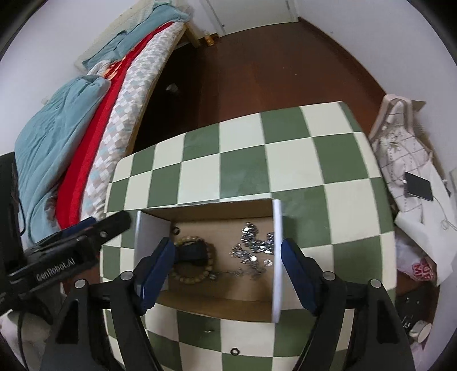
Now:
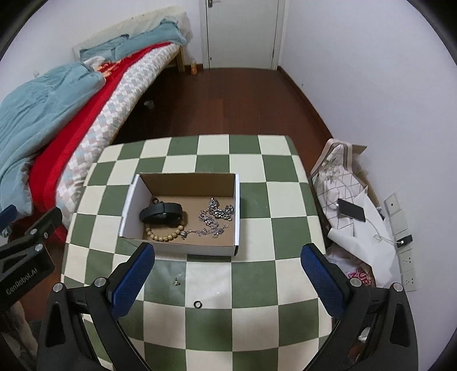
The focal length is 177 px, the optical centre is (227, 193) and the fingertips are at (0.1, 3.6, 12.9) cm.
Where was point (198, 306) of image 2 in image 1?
[235, 353]
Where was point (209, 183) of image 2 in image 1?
[240, 208]
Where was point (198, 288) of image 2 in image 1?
[235, 337]
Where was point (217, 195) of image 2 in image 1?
[254, 216]
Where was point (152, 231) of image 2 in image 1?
[177, 271]
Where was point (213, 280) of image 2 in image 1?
[253, 330]
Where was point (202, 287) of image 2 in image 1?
[240, 336]
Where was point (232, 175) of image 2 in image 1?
[268, 200]
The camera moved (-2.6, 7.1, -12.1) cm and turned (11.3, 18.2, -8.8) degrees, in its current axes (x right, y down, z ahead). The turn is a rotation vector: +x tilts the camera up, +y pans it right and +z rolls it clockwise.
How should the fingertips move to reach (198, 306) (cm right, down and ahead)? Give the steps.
Same point in image 1: (235, 353)
Lens distortion: too large to triangulate
Depth ≈ 23.7 cm
Right of the camera ≈ -4.6 cm
Down from the camera ≈ 17.9 cm
Offset = (right, down, depth) - fingertips = (-4.6, 17.9, 23.7) - (0.1, 3.6, 12.9) = (-4.7, 14.3, 10.8) cm
Would the fingertips close on that exact spot? no
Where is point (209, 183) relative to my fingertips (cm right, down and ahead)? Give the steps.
Same point in image 1: (240, 208)
Lens distortion: small
Without the rotation = (240, 208) rotated by (-11.3, -18.2, 8.8) degrees = (177, 243)
Shift in y = 243 - 183 = 60 px
Pixels from centre = 243 - 193 = 50 px
Depth = (focal length * move down - pixels from centre * move ahead) / shift = (177 * 7.1 - 50 * (-12.1)) / 60 = (1256.7 - (-605)) / 60 = 1861.7 / 60 = 31.0 cm
Right of the camera ≈ -3.1 cm
Down from the camera ≈ -1.9 cm
Offset = (right, down, depth) - fingertips = (-3.1, -1.9, 31.0) - (0.1, 3.6, 12.9) = (-3.2, -5.5, 18.1) cm
Would the fingertips close on that exact spot? no
